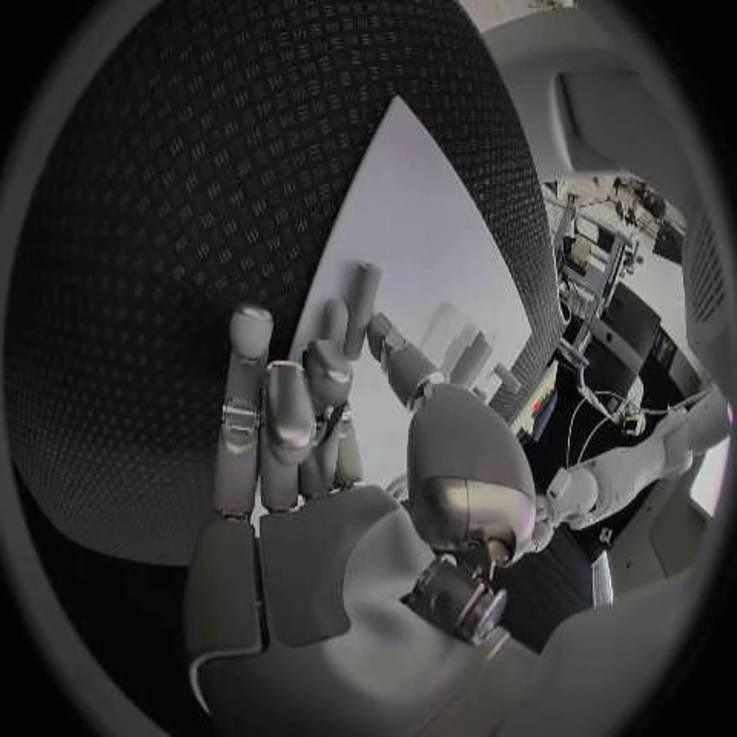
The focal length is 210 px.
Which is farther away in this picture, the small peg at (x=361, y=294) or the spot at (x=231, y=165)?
The small peg at (x=361, y=294)
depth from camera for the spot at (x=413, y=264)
~13.5 centimeters
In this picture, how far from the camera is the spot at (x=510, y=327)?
~25.0 centimeters
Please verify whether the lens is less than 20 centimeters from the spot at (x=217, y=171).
Yes
